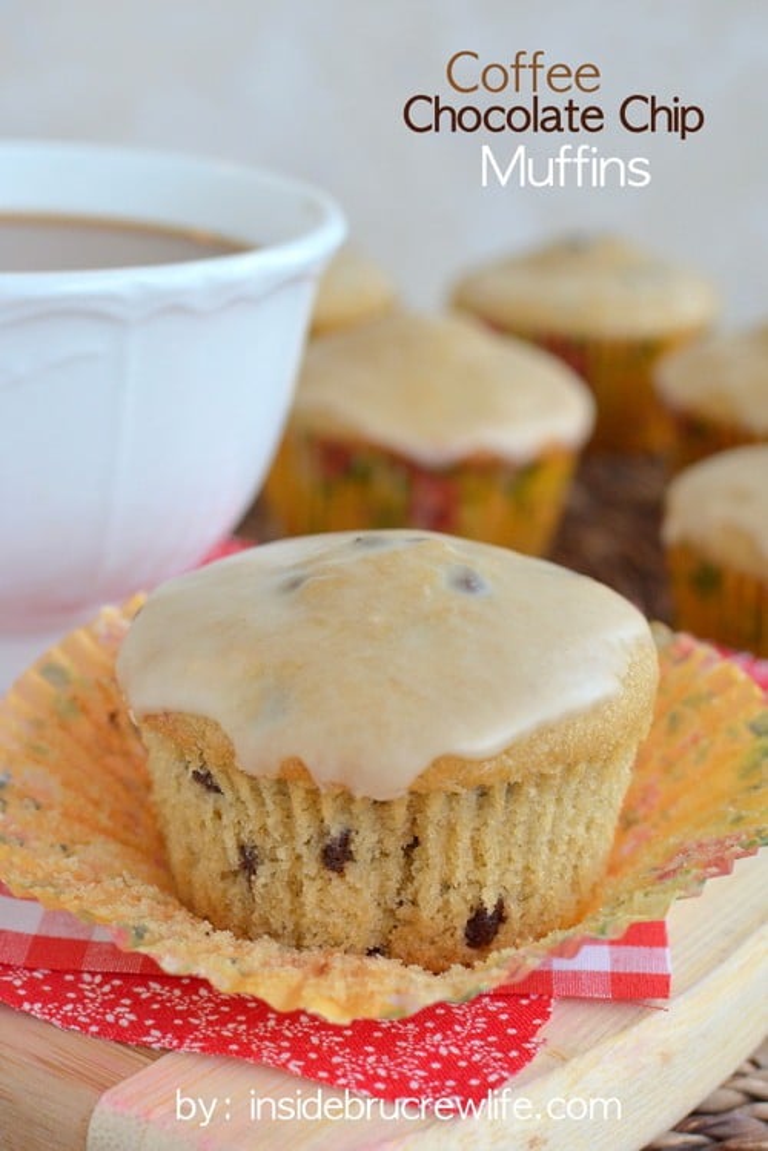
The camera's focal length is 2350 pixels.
what's the real distance the spot at pixel (375, 484) to the muffin top at (395, 660) approximately 0.226 m
From the camera, how far is the muffin at (390, 738)? approximately 0.294 m
the depth at the paper muffin liner at (418, 491)? approximately 0.525 m
How far would I have to move to get from the paper muffin liner at (418, 491) to the muffin at (390, 738) in a straight line? approximately 0.234 m
Tell me which of the muffin top at (395, 660) and the spot at pixel (747, 568) is more distant from the lens. the spot at pixel (747, 568)
